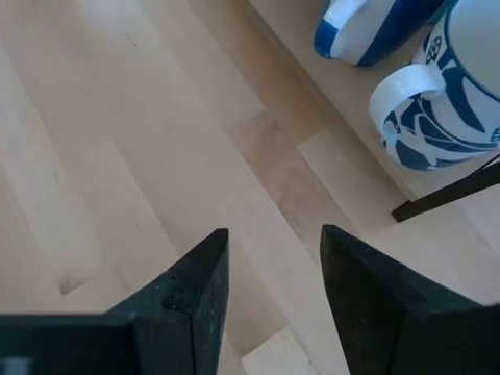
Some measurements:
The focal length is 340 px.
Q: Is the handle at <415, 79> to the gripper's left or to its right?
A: right
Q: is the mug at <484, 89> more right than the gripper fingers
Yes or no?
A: Yes
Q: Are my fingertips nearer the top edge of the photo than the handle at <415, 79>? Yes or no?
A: No
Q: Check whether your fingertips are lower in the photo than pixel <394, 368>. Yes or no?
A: No
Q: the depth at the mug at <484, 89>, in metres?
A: 0.166
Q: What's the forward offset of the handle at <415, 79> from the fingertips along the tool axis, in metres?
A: 0.093
